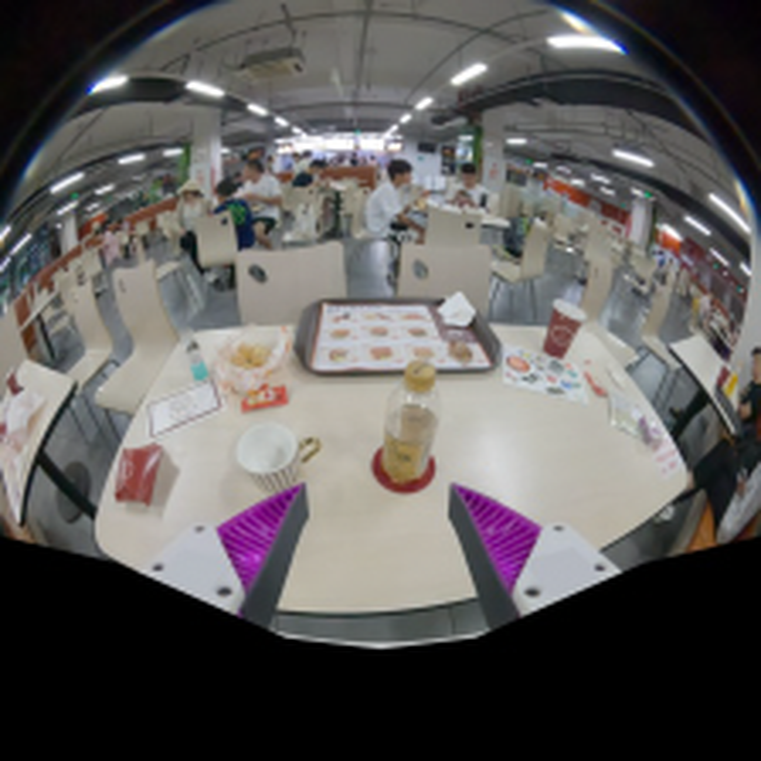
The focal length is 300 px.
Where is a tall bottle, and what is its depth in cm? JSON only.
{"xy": [412, 409], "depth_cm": 29.1}
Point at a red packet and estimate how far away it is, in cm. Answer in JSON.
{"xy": [266, 399], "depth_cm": 48.2}
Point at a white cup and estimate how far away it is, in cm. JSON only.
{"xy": [270, 453], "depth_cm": 38.7}
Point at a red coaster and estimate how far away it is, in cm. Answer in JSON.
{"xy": [412, 487], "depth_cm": 37.8}
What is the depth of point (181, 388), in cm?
49.3
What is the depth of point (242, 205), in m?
1.888
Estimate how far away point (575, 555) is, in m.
0.067
